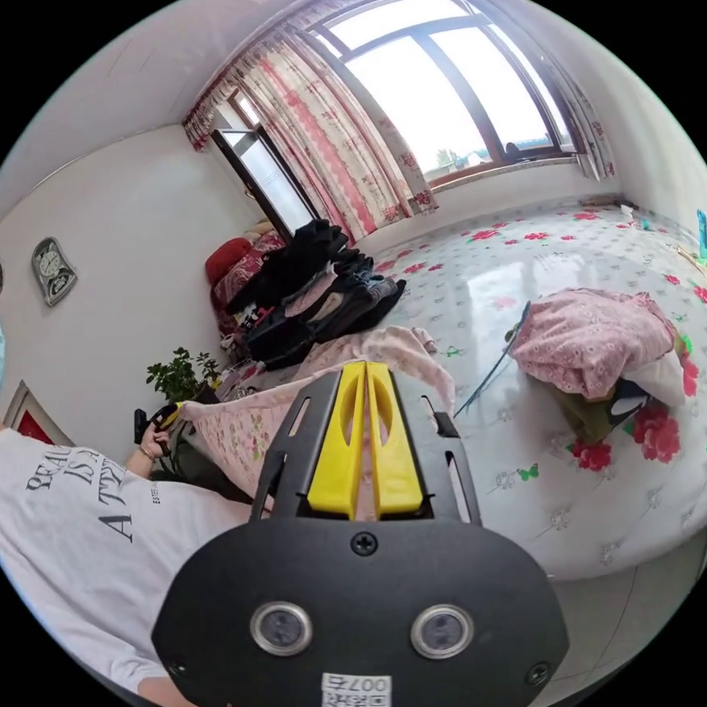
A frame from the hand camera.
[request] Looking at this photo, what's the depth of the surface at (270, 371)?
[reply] Close to 1.181 m.
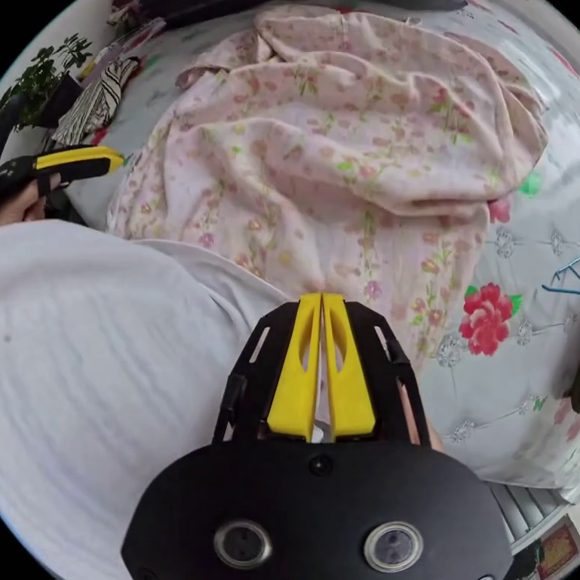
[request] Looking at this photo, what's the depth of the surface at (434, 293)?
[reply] Close to 0.165 m.
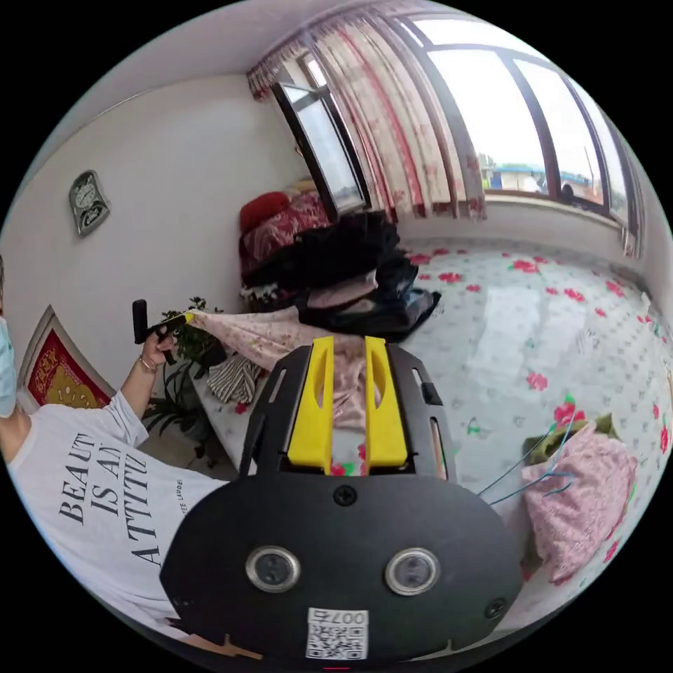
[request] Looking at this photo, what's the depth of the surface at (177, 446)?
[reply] Close to 1.263 m.
